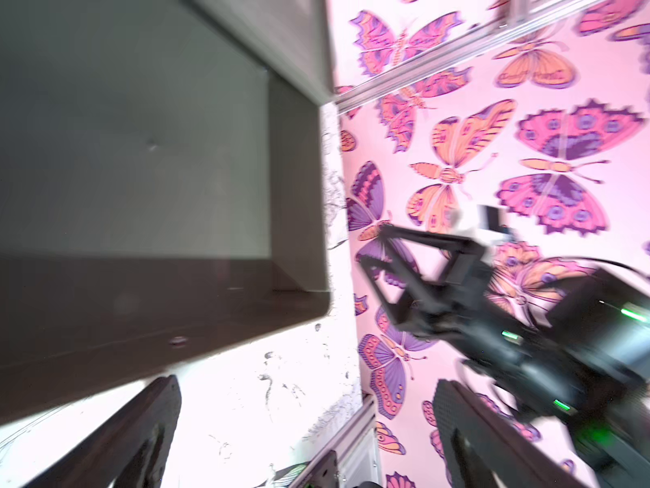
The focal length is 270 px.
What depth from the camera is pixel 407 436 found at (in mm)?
650

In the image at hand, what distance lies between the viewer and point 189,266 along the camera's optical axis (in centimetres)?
16.1

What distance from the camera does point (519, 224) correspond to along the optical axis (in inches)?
22.43

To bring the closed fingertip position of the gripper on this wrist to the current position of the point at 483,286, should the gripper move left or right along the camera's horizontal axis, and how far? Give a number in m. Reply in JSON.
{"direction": "right", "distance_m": 0.129}

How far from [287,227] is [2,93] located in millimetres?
153

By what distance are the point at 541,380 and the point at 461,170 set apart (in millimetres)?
489

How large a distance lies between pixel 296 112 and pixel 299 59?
35mm

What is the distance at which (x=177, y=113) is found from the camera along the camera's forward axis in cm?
15.5

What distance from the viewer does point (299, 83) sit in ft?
0.55

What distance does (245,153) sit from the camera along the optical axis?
0.642ft

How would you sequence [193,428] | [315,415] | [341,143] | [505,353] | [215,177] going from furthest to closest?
[341,143] > [315,415] > [193,428] > [505,353] > [215,177]

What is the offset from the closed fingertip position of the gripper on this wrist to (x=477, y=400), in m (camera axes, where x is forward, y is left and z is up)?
(-0.008, -0.052, 0.004)

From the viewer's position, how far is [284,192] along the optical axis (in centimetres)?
20.6

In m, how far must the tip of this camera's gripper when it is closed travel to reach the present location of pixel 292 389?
0.39

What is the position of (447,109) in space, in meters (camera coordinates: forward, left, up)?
(0.645, -0.279, 0.292)

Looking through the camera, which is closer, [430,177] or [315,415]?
[315,415]

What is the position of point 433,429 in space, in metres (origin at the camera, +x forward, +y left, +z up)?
(0.625, -0.237, -0.382)

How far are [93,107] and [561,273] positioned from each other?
0.69 m

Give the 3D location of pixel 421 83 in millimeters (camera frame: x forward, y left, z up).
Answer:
(677, -234, 366)

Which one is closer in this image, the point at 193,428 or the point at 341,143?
the point at 193,428

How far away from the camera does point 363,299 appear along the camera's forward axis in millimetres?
715

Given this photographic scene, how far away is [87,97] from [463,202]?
649 mm

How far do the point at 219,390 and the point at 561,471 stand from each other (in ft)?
1.13

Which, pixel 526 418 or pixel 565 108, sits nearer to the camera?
pixel 526 418

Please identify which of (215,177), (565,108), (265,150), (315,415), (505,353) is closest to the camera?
(215,177)

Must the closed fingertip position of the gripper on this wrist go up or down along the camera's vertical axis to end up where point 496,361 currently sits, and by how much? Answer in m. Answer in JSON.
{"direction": "down", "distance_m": 0.041}

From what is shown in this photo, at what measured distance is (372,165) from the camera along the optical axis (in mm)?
731
